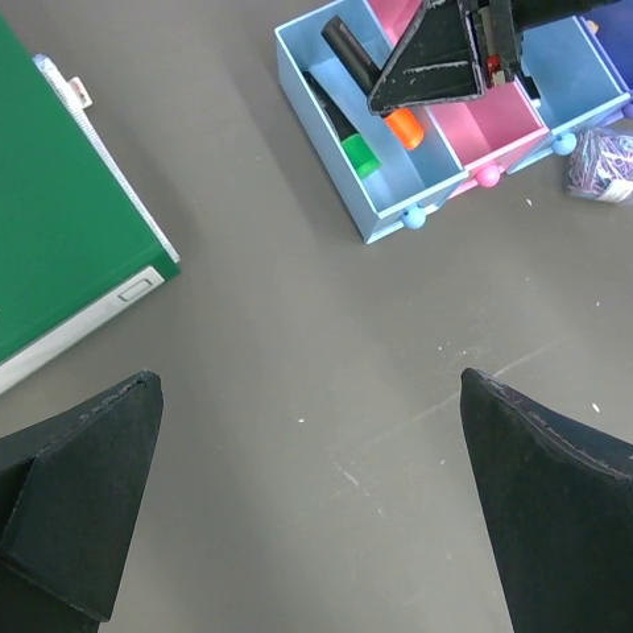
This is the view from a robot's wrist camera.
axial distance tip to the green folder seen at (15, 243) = 0.177 m.
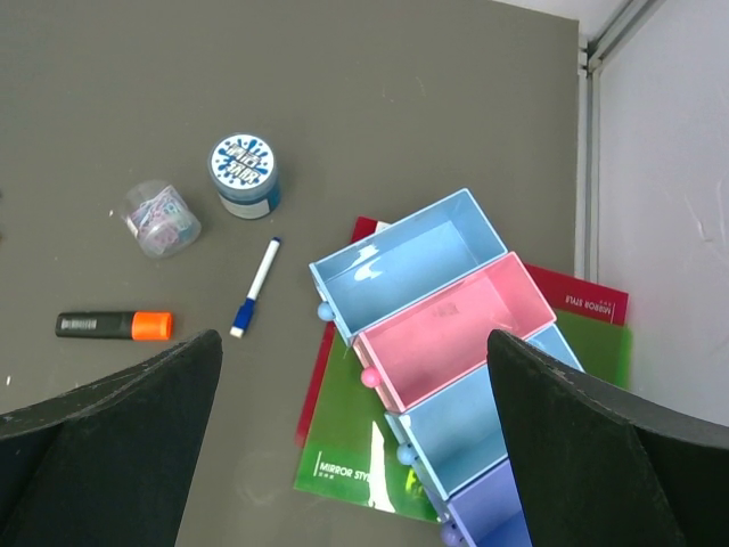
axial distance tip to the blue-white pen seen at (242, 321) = 0.172 m.
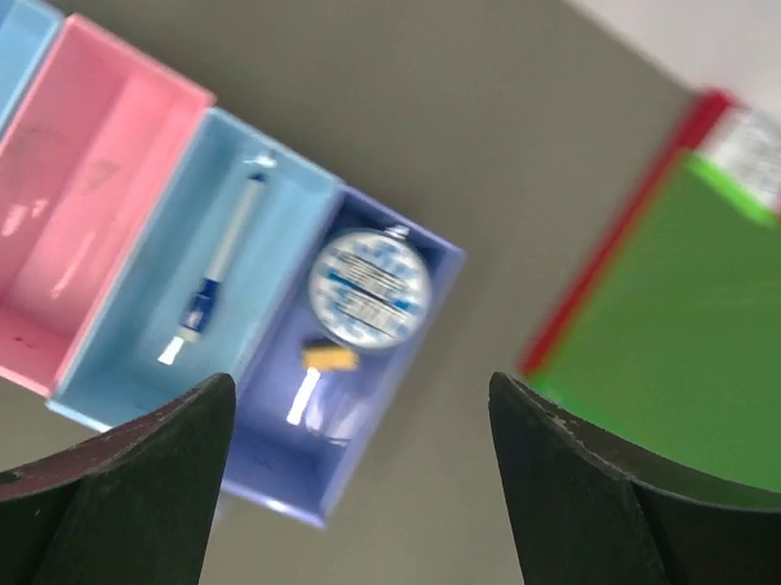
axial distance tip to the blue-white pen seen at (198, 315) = 0.120 m.
